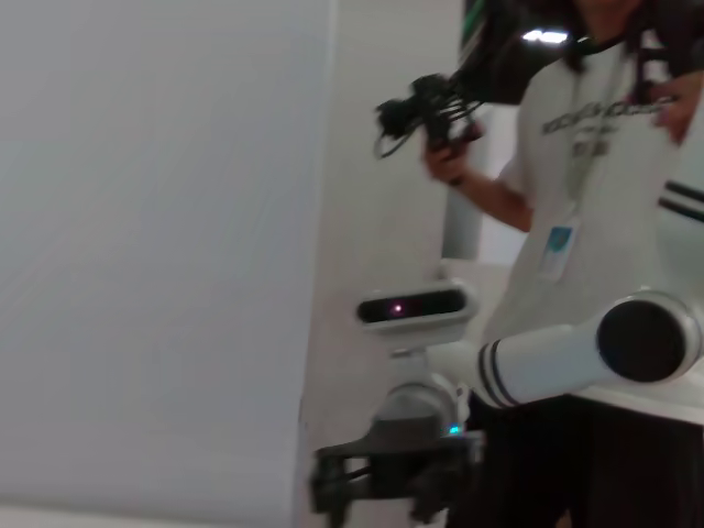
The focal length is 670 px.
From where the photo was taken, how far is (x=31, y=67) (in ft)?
2.478

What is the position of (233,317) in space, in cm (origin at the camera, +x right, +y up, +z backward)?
(-13.2, -6.0, -79.6)

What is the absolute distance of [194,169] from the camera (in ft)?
2.558

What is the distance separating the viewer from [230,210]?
30.96 inches

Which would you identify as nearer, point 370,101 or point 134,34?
point 134,34

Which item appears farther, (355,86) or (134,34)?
(355,86)

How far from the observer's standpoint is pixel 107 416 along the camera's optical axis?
0.793 m

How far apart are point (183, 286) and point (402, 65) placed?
119.7 cm

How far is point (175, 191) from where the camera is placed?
30.62 inches

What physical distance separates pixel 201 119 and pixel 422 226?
923 millimetres

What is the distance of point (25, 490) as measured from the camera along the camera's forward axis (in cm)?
79.3

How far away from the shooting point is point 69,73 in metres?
0.761

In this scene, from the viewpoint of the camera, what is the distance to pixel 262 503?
822mm

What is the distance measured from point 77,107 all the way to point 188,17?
163mm

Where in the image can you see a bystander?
(594, 221)

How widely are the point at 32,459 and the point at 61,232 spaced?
26.9 centimetres

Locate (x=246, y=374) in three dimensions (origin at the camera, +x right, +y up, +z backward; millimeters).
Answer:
(-117, -129, -806)
